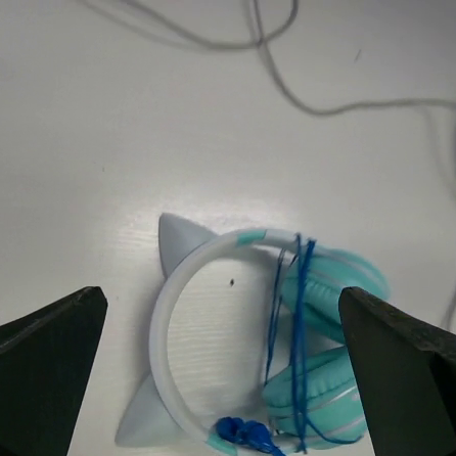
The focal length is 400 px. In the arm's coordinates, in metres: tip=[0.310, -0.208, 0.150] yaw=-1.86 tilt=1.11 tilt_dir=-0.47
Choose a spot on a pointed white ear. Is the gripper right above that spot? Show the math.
Pointed white ear: at (182, 235)
Where the gripper would land: (156, 311)
Error right in the picture ≈ 0.021 m
Error up in the picture ≈ 0.060 m
Picture right, in the arm's axes = (cos(yaw), sin(yaw)) = (cos(-1.86), sin(-1.86)) = (-0.285, -0.958)
Picture up, in the arm's axes = (-sin(yaw), cos(yaw)) = (0.958, -0.285)
Move = error right × picture right + error up × picture up = 0.021 × (-0.285, -0.958) + 0.060 × (0.958, -0.285) = (0.051, -0.037) m
Goal = tip + move = (0.310, -0.208) + (0.051, -0.037) = (0.361, -0.245) m
Distance to move = √(0.051² + (-0.037)²) = 0.063 m
Lined up (within 0.02 m)? 0.063 ≥ 0.02, so no
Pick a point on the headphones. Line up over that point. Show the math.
Headphones: at (311, 288)
Where the gripper would land: (156, 311)
Error right in the picture ≈ 0.104 m
Error up in the picture ≈ 0.014 m
Picture right, in the arm's axes = (cos(yaw), sin(yaw)) = (cos(-1.86), sin(-1.86)) = (-0.285, -0.958)
Picture up, in the arm's axes = (-sin(yaw), cos(yaw)) = (0.958, -0.285)
Move = error right × picture right + error up × picture up = 0.104 × (-0.285, -0.958) + 0.014 × (0.958, -0.285) = (-0.016, -0.104) m
Goal = tip + move = (0.310, -0.208) + (-0.016, -0.104) = (0.294, -0.312) m
Distance to move = √((-0.016)² + (-0.104)²) = 0.105 m
Lined up before the move (within 0.02 m)? 0.105 ≥ 0.02, so no
